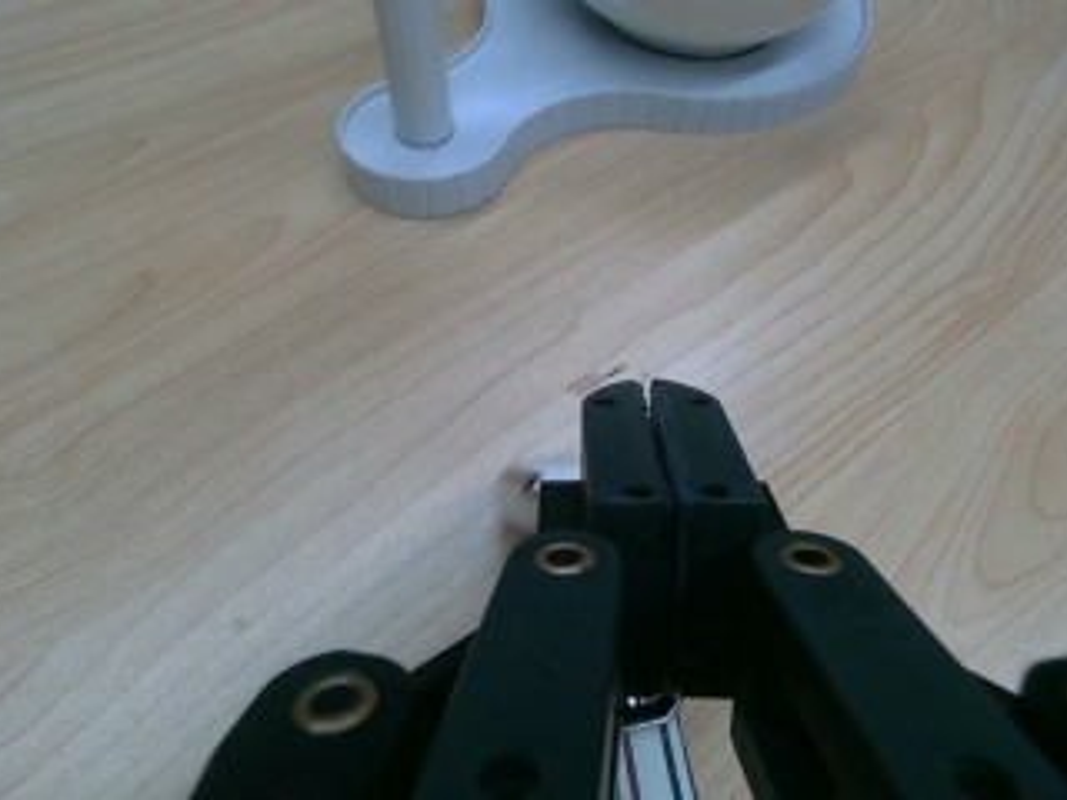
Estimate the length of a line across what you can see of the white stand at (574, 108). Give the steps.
Real size ~ 17.7 cm
Edges: (348, 108), (815, 108)
Size in the image = 815 - 348 = 467 px
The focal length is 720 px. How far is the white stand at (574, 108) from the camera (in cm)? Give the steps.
Distance from the camera = focal length * real size / size in the image = 720 * 17.7 / 467 = 27.3 cm
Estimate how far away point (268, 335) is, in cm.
21.1
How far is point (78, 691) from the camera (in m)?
0.156
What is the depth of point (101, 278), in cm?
21.7
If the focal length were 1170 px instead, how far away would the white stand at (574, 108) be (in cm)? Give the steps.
Distance from the camera = focal length * real size / size in the image = 1170 * 17.7 / 467 = 44.3 cm
